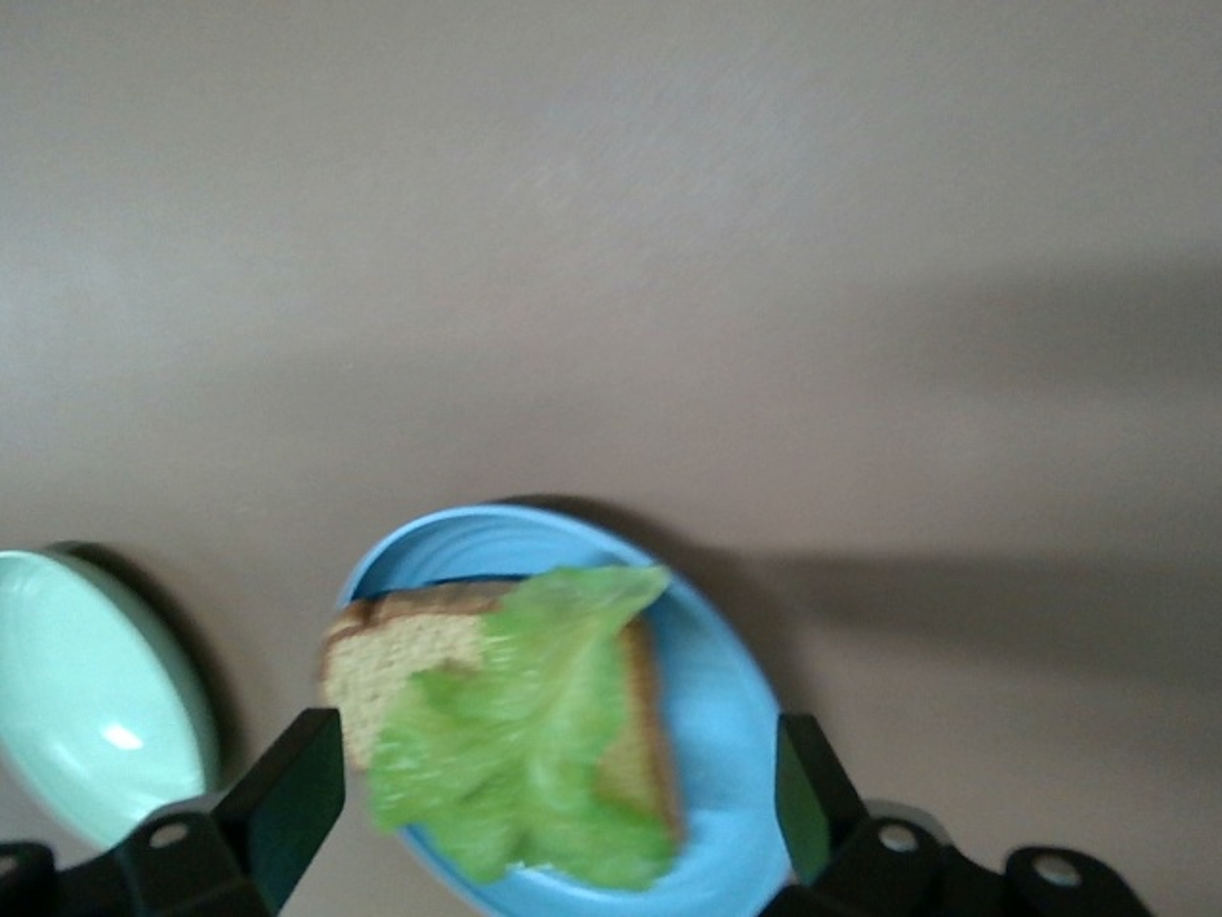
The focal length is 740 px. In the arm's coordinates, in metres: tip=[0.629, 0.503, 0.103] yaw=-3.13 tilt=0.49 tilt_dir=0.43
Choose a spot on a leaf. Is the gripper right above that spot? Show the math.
Leaf: pixel (485, 755)
Where the gripper would land: (714, 550)
Gap right in the image ≈ -0.064 m
Gap up in the image ≈ -0.068 m
Image right, in the arm's axes = (cos(yaw), sin(yaw)) = (cos(-3.13), sin(-3.13)) = (-1.000, -0.012)
Image up, in the arm's axes = (-sin(yaw), cos(yaw)) = (0.012, -1.000)
Move = gap right × image right + gap up × image up = -0.064 × (-1.000, -0.012) + (-0.068) × (0.012, -1.000) = (0.063, 0.069) m
Goal = tip + move = (0.629, 0.503) + (0.063, 0.069) = (0.692, 0.572) m
Distance to move = √(0.063² + 0.069²) = 0.093 m
Lined up (within 0.02 m)? 0.093 ≥ 0.02, so no
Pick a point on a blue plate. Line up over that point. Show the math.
Blue plate: pixel (718, 705)
Where the gripper would land: (714, 550)
Gap right in the image ≈ 0.005 m
Gap up in the image ≈ -0.058 m
Image right, in the arm's axes = (cos(yaw), sin(yaw)) = (cos(-3.13), sin(-3.13)) = (-1.000, -0.012)
Image up, in the arm's axes = (-sin(yaw), cos(yaw)) = (0.012, -1.000)
Move = gap right × image right + gap up × image up = 0.005 × (-1.000, -0.012) + (-0.058) × (0.012, -1.000) = (-0.006, 0.058) m
Goal = tip + move = (0.629, 0.503) + (-0.006, 0.058) = (0.623, 0.561) m
Distance to move = √((-0.006)² + 0.058²) = 0.058 m
Already lined up (within 0.02 m)? 0.058 ≥ 0.02, so no
